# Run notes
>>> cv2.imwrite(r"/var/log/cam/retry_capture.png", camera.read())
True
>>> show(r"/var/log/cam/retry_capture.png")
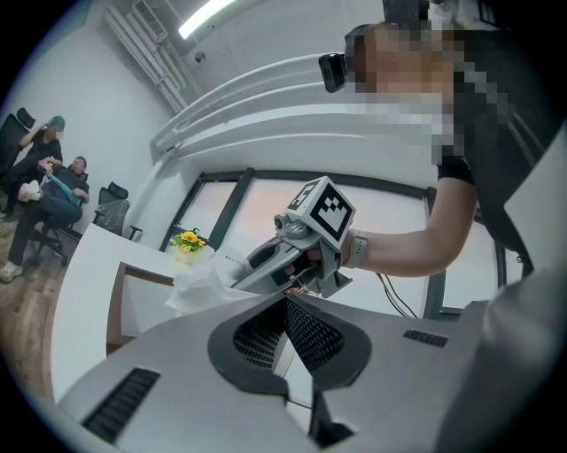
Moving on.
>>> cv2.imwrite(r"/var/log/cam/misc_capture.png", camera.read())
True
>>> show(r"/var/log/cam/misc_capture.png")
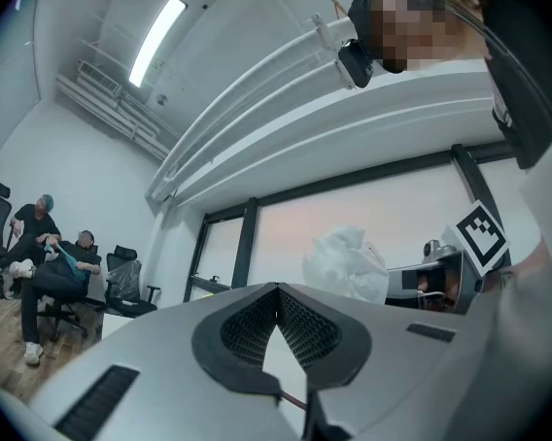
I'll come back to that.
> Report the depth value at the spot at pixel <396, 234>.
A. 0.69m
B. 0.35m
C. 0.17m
A
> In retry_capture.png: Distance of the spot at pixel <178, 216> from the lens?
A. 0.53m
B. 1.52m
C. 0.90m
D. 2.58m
B
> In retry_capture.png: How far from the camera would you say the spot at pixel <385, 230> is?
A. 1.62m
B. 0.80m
B
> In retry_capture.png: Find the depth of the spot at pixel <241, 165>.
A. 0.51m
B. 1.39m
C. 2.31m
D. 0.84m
B
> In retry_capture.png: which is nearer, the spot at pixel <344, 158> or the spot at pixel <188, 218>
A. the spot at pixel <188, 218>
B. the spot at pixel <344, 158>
B
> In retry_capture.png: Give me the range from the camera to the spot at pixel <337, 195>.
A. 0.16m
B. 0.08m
A
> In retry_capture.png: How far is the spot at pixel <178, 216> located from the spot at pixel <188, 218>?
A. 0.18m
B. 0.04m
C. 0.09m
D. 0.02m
A
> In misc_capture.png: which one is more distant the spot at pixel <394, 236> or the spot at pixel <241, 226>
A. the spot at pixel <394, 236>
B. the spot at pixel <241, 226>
B
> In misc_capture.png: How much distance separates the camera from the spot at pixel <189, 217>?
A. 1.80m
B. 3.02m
A
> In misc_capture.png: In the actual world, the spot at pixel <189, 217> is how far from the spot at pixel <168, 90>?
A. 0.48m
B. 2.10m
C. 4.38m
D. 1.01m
B
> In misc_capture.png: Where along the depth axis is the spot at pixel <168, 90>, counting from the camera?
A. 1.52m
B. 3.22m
A
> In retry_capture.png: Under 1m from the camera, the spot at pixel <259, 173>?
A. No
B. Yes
A
